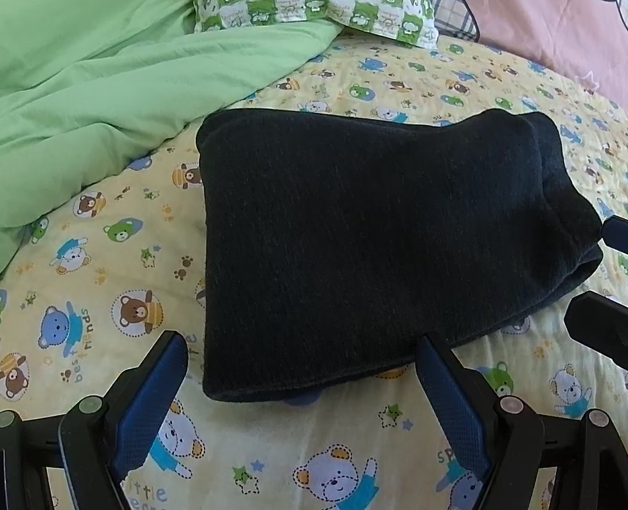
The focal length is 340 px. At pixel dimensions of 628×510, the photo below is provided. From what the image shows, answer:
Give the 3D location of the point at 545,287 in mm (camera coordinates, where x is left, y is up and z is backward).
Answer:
(-125, -19, -152)

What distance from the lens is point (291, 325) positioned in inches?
4.67

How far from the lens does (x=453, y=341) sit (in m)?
0.14

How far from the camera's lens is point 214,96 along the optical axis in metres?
0.30

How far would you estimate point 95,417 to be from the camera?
2.56 inches

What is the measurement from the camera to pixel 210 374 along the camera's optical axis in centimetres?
11.3

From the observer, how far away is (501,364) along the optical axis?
160 millimetres

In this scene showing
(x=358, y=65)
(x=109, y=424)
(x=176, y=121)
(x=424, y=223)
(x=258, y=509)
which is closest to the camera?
(x=109, y=424)

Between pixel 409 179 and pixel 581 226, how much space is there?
116mm

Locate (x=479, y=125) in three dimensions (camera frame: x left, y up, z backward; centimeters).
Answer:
(-10.8, 8.3, -18.9)

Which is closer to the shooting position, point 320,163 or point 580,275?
point 320,163

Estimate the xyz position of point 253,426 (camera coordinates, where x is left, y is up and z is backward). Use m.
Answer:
(0.026, -0.078, -0.137)

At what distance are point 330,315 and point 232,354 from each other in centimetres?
3.8

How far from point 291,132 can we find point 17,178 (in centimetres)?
20.8

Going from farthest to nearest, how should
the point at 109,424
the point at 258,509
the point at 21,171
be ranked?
the point at 21,171 → the point at 258,509 → the point at 109,424

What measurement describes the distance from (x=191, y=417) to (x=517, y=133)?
0.787 feet

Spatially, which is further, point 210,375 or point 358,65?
point 358,65

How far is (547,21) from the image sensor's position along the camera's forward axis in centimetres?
35.4

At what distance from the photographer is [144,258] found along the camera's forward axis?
19.5 cm

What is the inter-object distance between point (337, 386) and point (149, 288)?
0.391 feet

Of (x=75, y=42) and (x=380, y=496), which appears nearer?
(x=380, y=496)

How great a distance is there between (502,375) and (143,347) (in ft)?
0.63

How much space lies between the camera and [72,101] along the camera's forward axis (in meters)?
0.22
